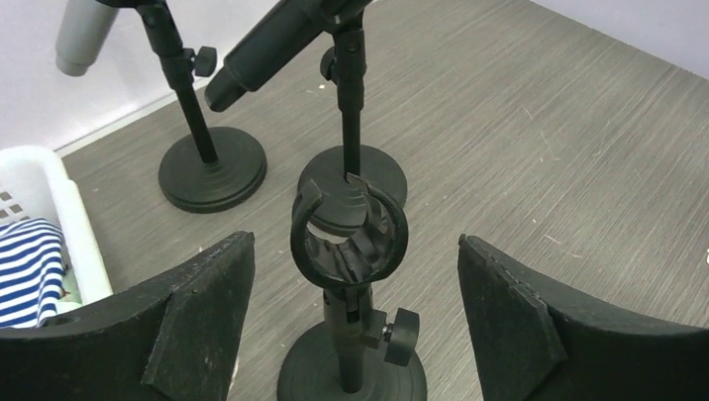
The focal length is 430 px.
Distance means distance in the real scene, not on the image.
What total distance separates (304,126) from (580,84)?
365 mm

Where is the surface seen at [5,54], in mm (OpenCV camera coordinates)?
(-340, -142, 416)

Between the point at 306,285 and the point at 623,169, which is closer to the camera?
the point at 306,285

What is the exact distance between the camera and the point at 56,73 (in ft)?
1.494

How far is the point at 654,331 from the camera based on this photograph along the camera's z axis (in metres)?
0.062

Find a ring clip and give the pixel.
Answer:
(349,233)

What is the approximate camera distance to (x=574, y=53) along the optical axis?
592mm

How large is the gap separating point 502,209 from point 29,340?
426 mm

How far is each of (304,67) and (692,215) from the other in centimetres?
47.8

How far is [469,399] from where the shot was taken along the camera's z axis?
0.327m

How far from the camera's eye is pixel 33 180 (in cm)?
34.3

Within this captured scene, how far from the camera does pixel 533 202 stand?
43.7 cm

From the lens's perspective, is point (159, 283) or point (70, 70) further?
point (70, 70)

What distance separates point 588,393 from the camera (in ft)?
0.214

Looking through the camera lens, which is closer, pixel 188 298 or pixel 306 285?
pixel 188 298

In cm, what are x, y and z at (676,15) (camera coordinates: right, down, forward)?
(44.6, -25.6, 57.1)

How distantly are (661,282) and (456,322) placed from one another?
19.6 centimetres

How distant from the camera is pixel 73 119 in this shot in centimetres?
49.2
